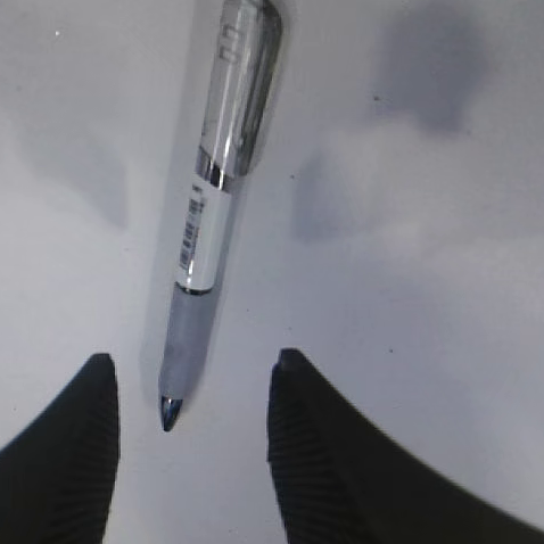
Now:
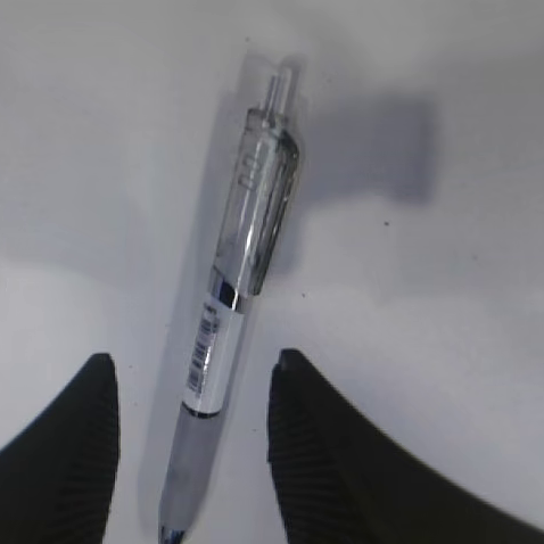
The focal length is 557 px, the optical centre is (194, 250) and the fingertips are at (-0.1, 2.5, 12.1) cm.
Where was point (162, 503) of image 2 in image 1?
[161, 374]
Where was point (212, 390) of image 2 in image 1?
[202, 268]
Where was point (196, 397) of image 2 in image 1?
[187, 275]
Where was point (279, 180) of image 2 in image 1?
[262, 53]
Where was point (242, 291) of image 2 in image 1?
[229, 171]
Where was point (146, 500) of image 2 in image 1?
[147, 376]
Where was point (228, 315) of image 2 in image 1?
[215, 195]
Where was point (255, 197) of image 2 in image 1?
[238, 70]
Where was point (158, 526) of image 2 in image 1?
[159, 396]
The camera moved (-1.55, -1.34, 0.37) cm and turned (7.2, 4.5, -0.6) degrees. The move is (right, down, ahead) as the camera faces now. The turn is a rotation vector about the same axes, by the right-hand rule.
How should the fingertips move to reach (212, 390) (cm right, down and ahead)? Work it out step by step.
Same point in image 1: (202, 268)
Lens distortion: small
Without the rotation = (202, 268) rotated by (-7.2, -4.5, 0.6) degrees = (157, 339)
Shift in x = 157 - 212 = -55 px
Pixels from centre = 157 - 194 = -37 px
Depth = (focal length · move right - pixels from centre · move ahead) / shift = (557 · (-1.55) - (-37) · 0.37) / (-55) = (-863.35 - (-13.69)) / (-55) = -849.66 / (-55) = 15.4 cm
Right of the camera = (x - centre x) · depth / focal length = (212 - 194) · 15.4 / 557 = 0.5 cm
Down from the camera = (y - centre y) · depth / focal length = (390 - 250) · 15.4 / 557 = 3.9 cm
Offset = (right, down, depth) - fingertips = (0.5, 3.9, 15.4) - (-0.1, 2.5, 12.1) = (0.6, 1.4, 3.3) cm
If I closed now, would that point be between the fingertips? no
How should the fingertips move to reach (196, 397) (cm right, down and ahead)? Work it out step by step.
Same point in image 1: (187, 275)
Lens distortion: small
Without the rotation = (187, 275) rotated by (-7.2, -4.5, 0.6) degrees = (142, 346)
Shift in x = 142 - 196 = -54 px
Pixels from centre = 142 - 194 = -52 px
Depth = (focal length · move right - pixels from centre · move ahead) / shift = (557 · (-1.55) - (-52) · 0.37) / (-54) = (-863.35 - (-19.24)) / (-54) = -844.11 / (-54) = 15.6 cm
Right of the camera = (x - centre x) · depth / focal length = (196 - 194) · 15.6 / 557 = 0.1 cm
Down from the camera = (y - centre y) · depth / focal length = (397 - 250) · 15.6 / 557 = 4.1 cm
Offset = (right, down, depth) - fingertips = (0.1, 4.1, 15.6) - (-0.1, 2.5, 12.1) = (0.2, 1.6, 3.5) cm
If I closed now, would that point be between the fingertips? no
